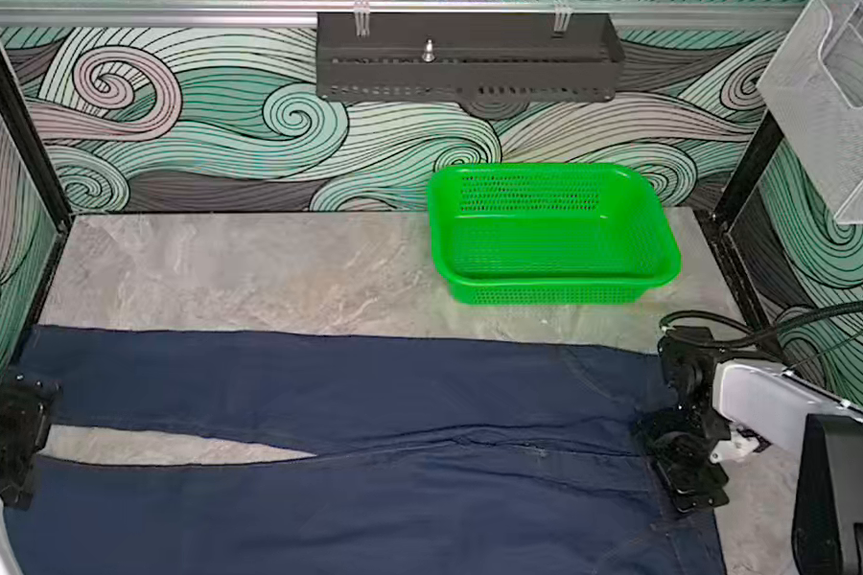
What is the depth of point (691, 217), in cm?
126.7
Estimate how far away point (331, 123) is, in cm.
115.6
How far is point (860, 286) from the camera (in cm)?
96.3
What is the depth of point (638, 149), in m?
1.20
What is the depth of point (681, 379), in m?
0.73
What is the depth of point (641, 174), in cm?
122.1
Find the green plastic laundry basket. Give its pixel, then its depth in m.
(501, 234), 1.220 m
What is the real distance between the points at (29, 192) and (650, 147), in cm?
106.3
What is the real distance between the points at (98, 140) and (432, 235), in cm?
58.4
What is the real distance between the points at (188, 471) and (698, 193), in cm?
100.2
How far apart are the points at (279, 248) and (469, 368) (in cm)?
38.7
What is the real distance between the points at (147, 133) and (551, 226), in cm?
71.8
